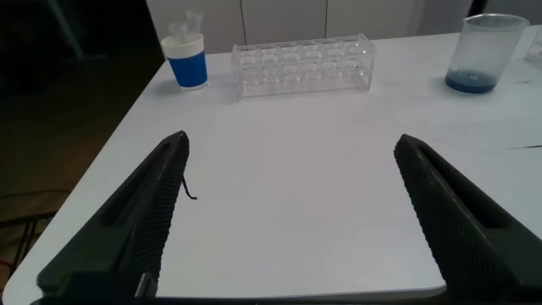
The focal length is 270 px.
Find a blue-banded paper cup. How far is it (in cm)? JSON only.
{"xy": [185, 55], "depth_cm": 48.7}
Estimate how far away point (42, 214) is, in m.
1.04
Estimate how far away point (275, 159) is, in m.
0.36
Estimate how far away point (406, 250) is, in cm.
25.3
